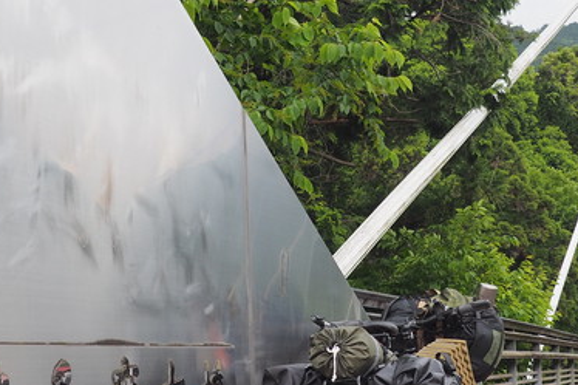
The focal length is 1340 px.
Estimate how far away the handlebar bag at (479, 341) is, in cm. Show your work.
Edges: (477, 300), (477, 381)
Physical size ≈ 33.3 cm
Size in pixels = 381 - 300 = 81 px
Distance = focal length * physical size / size in pixels = 1340 * 33.3 / 81 = 550.9 cm
